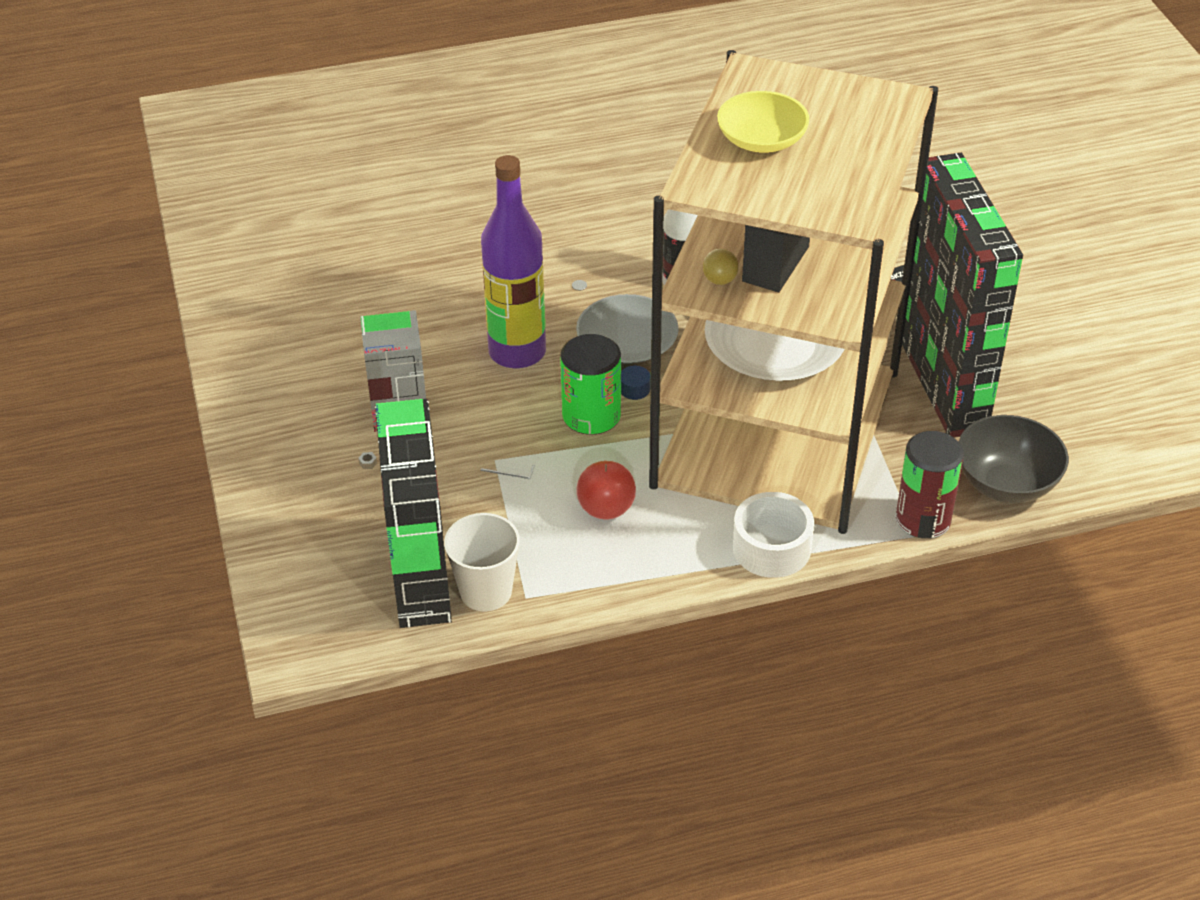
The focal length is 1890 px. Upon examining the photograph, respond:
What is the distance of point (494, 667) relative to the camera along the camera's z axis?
328.3 cm

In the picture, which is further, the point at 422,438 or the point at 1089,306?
the point at 1089,306

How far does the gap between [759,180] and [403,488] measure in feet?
1.645

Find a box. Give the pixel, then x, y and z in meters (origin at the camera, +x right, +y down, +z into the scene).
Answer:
(413, 512), at (-0.199, 0.067, 2.018)

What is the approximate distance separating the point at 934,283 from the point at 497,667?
1272mm

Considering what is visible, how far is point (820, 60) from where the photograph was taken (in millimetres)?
2939

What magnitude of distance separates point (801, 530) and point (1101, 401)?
1.512 feet

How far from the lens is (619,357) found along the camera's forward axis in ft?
7.573

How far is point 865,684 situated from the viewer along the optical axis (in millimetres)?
3251

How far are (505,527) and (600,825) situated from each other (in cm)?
104.8

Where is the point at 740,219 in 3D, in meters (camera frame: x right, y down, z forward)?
(0.146, -0.240, 1.974)

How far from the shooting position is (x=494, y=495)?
2295 millimetres

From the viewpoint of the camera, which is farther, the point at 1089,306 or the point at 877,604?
the point at 877,604

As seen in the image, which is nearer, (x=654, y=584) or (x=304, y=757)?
(x=654, y=584)

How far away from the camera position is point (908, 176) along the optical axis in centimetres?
273.1

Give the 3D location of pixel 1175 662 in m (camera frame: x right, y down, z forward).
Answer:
(0.997, 0.368, 3.279)

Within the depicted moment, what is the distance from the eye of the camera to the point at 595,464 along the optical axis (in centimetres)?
224.5

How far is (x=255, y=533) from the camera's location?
2.255 meters
